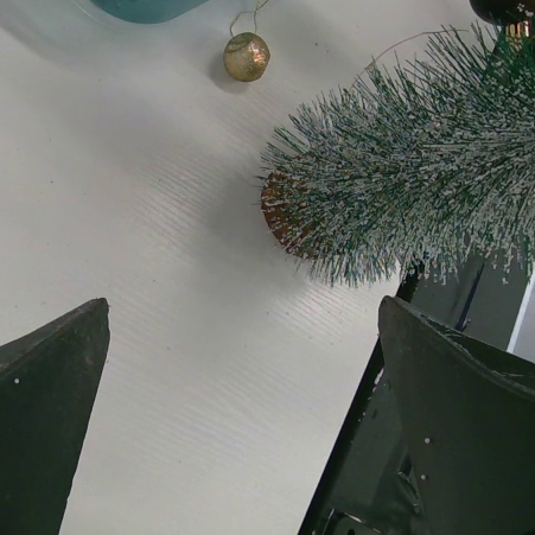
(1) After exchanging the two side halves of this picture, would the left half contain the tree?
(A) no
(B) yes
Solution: B
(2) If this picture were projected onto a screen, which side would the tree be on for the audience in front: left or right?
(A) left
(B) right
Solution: B
